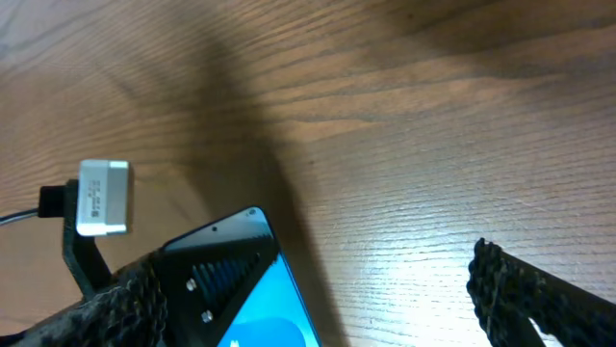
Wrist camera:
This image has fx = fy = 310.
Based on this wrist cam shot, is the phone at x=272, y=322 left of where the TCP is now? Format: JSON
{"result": true}
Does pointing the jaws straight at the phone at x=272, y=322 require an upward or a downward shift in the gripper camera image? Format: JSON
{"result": "down"}
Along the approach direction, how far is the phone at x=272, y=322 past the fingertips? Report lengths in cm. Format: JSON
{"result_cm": 8.8}
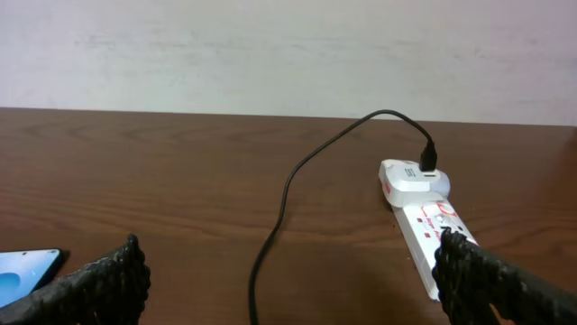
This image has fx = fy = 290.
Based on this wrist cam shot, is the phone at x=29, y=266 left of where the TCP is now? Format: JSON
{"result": true}
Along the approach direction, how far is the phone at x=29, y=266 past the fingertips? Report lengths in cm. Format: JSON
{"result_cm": 14.1}
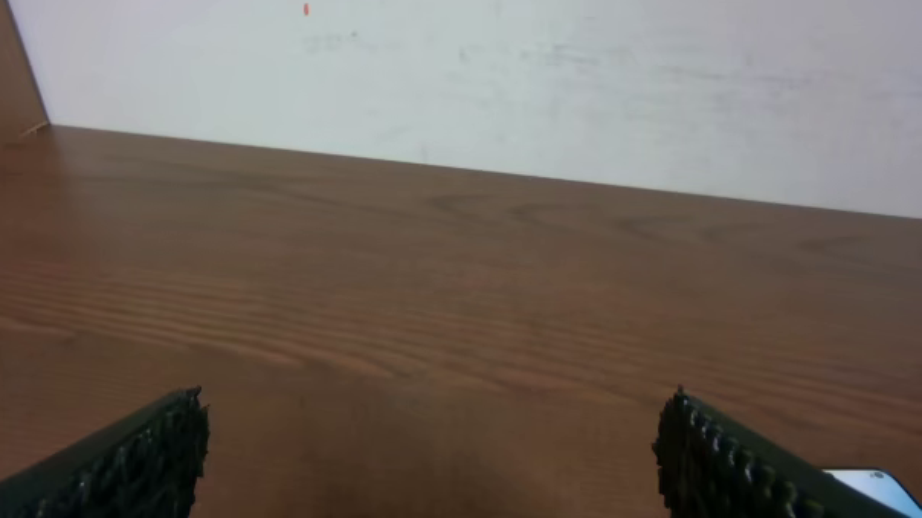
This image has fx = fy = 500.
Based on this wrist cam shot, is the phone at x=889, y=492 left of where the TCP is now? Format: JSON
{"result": false}
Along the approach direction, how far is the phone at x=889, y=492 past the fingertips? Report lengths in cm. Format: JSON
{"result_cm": 10.8}
